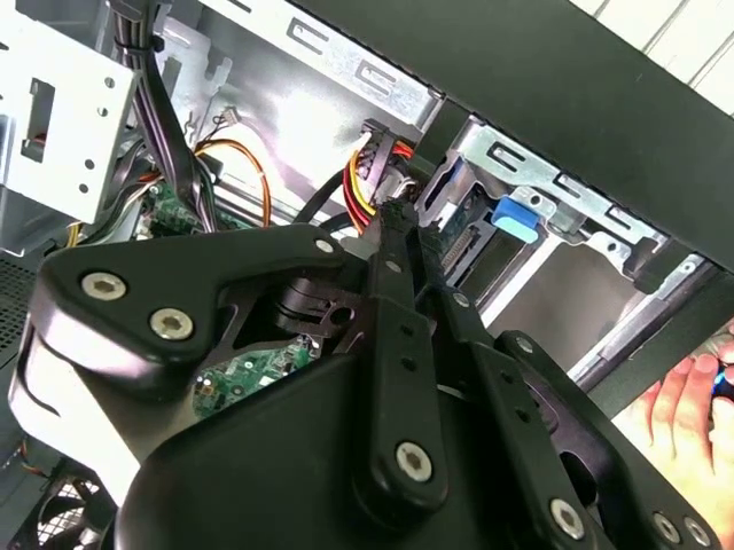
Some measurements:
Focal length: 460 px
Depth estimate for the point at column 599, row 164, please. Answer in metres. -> 0.137
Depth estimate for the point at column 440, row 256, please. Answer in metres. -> 0.145
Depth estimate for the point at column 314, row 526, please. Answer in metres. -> 0.057
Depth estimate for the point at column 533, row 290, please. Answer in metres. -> 0.279
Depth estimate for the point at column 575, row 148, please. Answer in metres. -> 0.135
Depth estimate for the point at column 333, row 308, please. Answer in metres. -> 0.111
